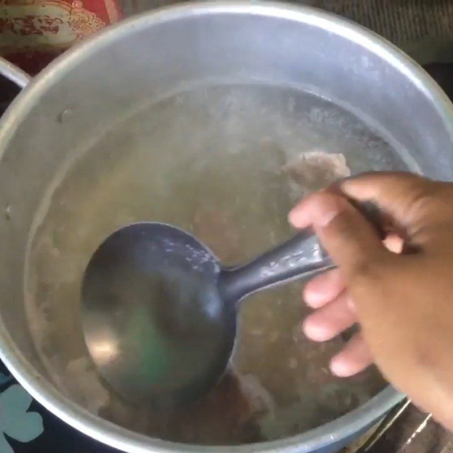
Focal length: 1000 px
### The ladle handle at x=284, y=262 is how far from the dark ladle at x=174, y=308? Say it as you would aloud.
nine centimetres

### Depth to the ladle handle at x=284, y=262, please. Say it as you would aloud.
fifty-one centimetres

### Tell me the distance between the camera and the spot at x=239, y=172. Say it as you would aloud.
sixty-four centimetres

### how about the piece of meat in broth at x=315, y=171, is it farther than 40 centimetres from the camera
yes

